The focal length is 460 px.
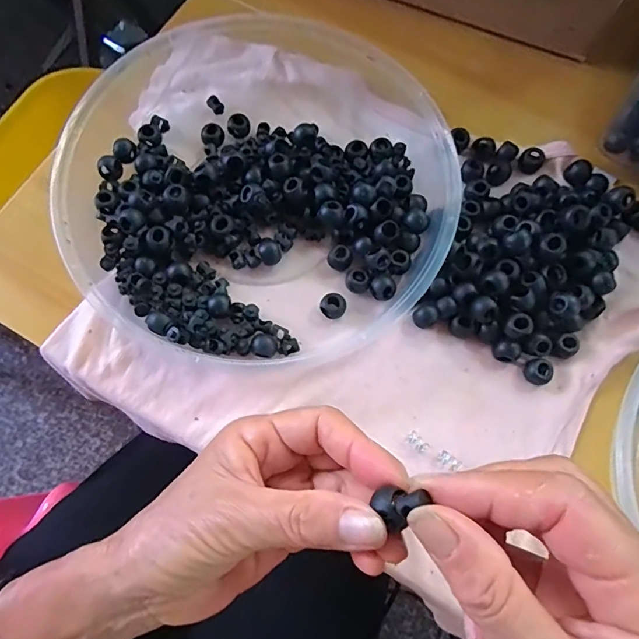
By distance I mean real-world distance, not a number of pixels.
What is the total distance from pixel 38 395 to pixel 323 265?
0.69 meters

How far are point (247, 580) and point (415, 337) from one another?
0.539 ft

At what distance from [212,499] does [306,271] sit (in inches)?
6.28

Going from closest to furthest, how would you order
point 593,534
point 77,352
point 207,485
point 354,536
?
point 593,534 < point 354,536 < point 207,485 < point 77,352

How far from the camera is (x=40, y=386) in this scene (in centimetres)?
76.6

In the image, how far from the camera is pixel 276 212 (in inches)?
11.79

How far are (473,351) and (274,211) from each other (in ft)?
0.50

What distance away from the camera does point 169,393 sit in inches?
10.46

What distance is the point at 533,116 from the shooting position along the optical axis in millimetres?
351

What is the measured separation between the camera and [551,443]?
0.27 metres

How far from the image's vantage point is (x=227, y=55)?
34.9 cm

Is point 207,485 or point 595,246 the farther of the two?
point 595,246

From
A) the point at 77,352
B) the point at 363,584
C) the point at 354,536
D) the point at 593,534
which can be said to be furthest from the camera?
the point at 363,584

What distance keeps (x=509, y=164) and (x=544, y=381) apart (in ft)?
0.48

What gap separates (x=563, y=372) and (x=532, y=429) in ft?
0.13

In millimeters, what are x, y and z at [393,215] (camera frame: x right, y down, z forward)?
(46, -65, 297)

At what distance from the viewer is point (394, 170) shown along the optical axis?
0.31m

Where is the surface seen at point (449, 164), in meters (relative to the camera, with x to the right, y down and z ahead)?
(0.078, -0.093, 0.288)

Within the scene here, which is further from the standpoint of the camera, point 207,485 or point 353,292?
point 353,292

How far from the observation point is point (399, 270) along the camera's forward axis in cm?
29.2

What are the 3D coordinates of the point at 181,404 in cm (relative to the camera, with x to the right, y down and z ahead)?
(-8.1, 5.1, 26.3)

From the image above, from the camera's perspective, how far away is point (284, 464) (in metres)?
0.20

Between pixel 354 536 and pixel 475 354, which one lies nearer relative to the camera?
pixel 354 536
